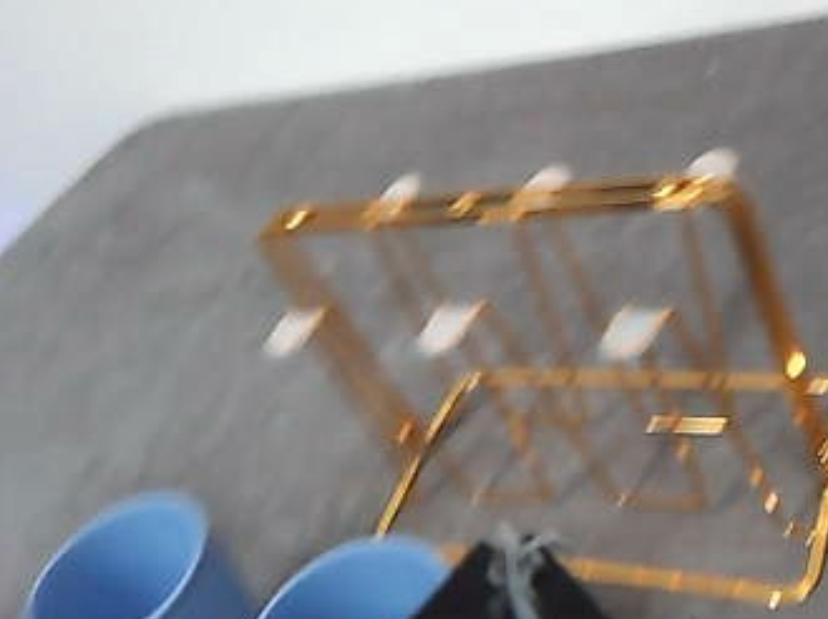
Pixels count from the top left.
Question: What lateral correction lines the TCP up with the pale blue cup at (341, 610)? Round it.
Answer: 7 cm to the left

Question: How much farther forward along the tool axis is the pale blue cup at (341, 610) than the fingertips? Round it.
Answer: 26 cm

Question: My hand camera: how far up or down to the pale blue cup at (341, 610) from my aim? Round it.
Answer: 18 cm down

